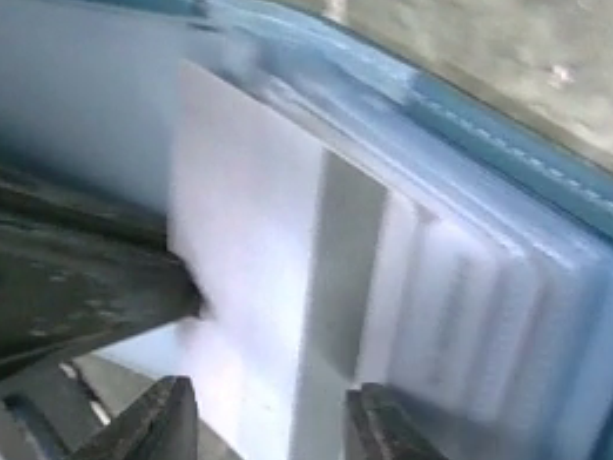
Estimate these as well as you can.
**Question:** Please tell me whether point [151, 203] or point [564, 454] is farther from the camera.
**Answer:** point [151, 203]

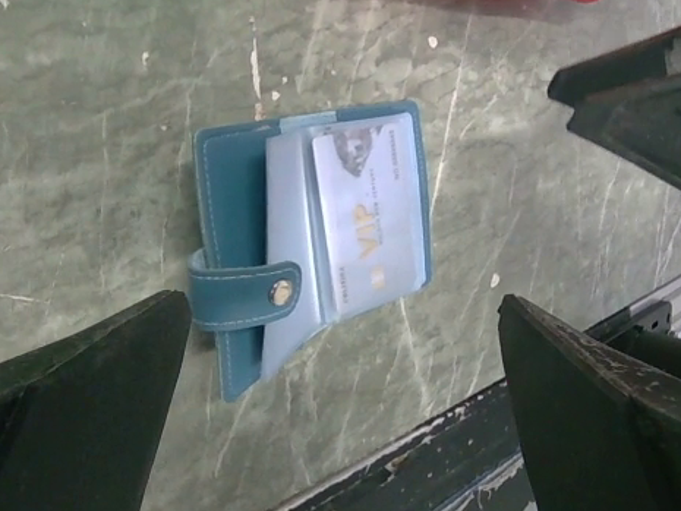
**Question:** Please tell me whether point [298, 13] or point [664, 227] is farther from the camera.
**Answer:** point [664, 227]

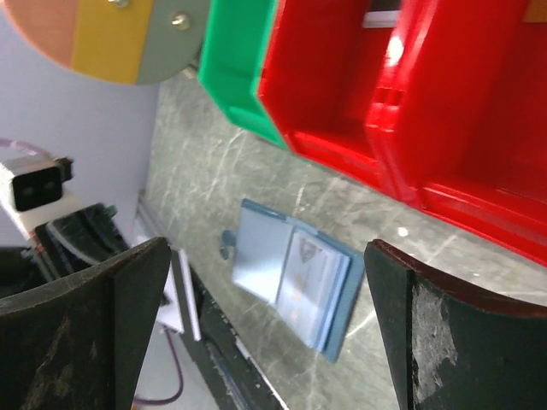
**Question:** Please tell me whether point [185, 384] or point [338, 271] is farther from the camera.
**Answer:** point [185, 384]

